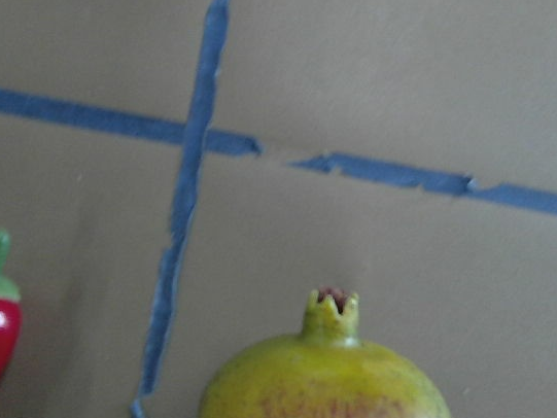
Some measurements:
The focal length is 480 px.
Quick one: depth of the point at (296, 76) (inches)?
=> The point at (296, 76) sits about 8 inches away.
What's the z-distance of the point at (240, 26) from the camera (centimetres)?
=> Somewhere near 21 centimetres.
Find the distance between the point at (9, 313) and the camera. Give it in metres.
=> I'd estimate 0.17 metres.
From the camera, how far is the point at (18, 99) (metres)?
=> 0.19 metres, roughly.
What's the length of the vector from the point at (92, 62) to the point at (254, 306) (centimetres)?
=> Approximately 12 centimetres.
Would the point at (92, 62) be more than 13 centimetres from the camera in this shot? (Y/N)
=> Y
